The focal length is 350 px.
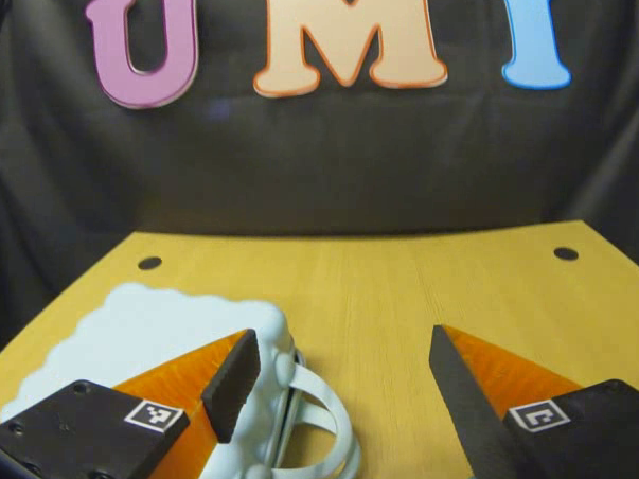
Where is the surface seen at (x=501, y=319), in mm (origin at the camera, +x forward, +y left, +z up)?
(406, -243, -134)

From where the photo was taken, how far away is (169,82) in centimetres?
54.3

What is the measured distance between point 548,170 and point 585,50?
1.097 ft

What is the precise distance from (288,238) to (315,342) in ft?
1.048

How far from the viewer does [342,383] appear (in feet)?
1.159

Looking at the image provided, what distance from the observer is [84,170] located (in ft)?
2.189

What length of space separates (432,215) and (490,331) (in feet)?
1.256

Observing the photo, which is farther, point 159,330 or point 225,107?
point 225,107

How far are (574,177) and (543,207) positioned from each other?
0.114 m

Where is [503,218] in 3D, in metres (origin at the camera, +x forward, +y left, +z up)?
(0.699, -0.423, 0.042)

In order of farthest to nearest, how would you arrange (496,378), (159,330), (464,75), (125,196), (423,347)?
(125,196), (464,75), (423,347), (159,330), (496,378)

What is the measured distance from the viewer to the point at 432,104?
22.25 inches

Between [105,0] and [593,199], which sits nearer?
[105,0]

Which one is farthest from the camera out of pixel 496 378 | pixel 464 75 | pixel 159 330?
pixel 464 75

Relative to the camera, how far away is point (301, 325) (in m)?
0.450

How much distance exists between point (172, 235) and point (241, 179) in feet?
0.752

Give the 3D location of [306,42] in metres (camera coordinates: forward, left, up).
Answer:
(0.496, 0.029, 0.383)

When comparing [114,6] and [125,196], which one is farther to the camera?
[125,196]

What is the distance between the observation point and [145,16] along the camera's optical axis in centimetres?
45.3

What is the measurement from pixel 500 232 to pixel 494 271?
161mm

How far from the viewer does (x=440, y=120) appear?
584 millimetres

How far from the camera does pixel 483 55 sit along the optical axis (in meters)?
0.498

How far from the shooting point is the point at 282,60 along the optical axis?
52.0 cm
